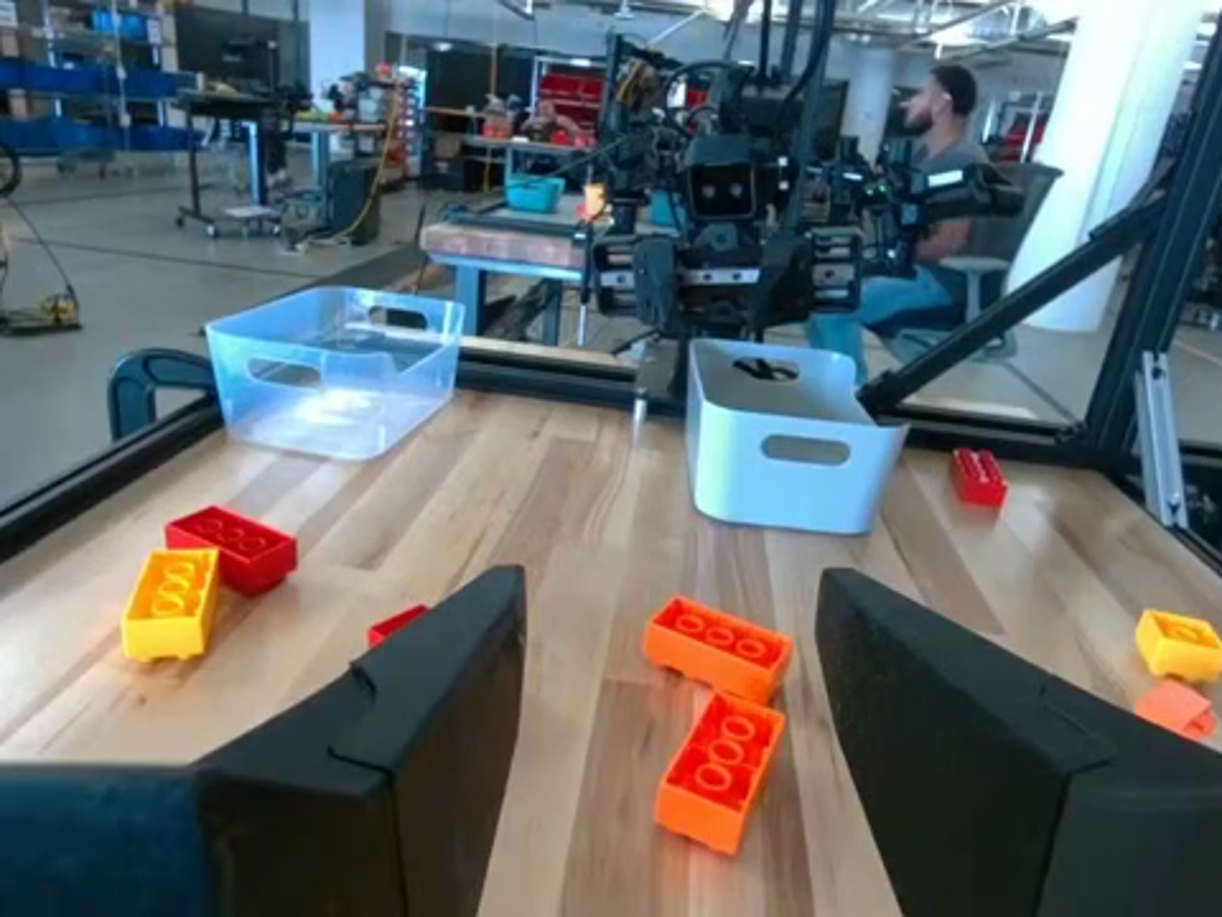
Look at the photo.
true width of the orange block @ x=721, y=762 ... 3.3 centimetres.
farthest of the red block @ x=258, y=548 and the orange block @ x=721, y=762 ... The red block.
